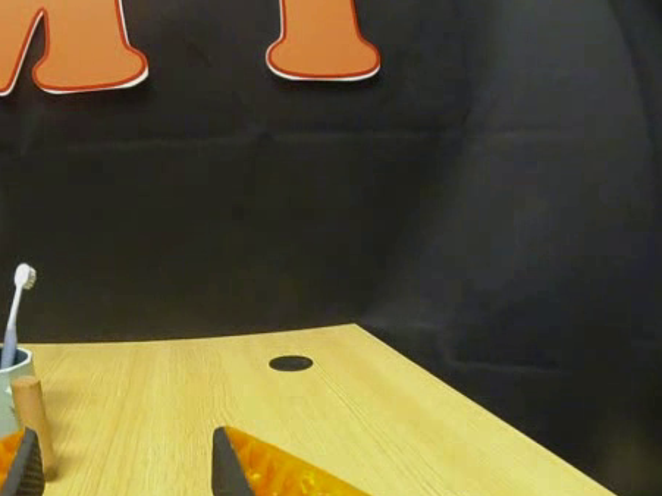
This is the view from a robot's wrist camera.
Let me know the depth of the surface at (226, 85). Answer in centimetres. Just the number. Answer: 55.9
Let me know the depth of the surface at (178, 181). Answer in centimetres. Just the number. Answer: 57.9
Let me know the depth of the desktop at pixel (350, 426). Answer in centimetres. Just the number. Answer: 43.0
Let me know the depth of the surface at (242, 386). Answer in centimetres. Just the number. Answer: 51.1
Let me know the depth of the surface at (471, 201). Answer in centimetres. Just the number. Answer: 67.6
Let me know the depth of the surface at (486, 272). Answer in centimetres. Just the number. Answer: 66.7
